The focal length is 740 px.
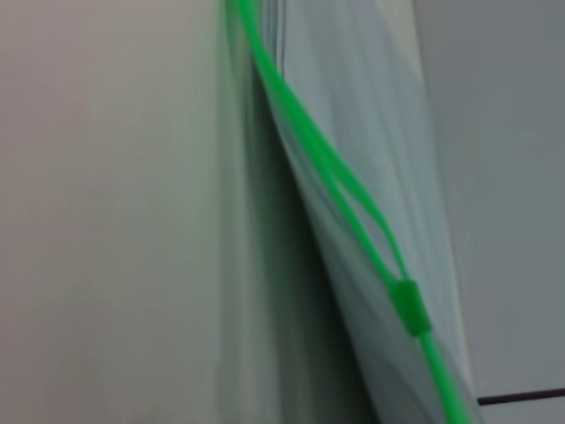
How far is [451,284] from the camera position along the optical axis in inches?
17.43

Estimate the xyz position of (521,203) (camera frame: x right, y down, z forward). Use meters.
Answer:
(0.147, -0.005, 0.451)

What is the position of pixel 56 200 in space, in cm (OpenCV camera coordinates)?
(-4.5, -0.2, 15.3)

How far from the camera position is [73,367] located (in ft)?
0.487

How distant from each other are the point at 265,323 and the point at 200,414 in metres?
0.042

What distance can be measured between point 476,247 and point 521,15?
0.158 metres

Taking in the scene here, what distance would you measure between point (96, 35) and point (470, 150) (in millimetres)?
344

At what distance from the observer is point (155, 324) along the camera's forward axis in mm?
173

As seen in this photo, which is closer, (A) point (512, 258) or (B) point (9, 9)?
(B) point (9, 9)

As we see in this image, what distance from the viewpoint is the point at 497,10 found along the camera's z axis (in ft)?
1.610

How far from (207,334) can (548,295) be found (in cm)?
29.6

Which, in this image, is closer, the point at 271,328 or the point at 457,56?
the point at 271,328

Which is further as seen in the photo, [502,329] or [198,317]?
[502,329]

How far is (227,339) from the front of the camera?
19.8cm

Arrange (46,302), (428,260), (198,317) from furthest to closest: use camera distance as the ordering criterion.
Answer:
1. (428,260)
2. (198,317)
3. (46,302)

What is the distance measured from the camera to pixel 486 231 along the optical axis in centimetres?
45.9

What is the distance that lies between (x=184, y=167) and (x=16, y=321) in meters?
0.068

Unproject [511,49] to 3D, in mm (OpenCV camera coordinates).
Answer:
(150, -106, 479)

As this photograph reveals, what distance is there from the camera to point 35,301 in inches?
5.64

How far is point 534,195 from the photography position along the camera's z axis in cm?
44.8

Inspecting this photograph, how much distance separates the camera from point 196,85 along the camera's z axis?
20.9 centimetres

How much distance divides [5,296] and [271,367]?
0.309 feet

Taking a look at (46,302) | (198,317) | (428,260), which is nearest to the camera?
(46,302)
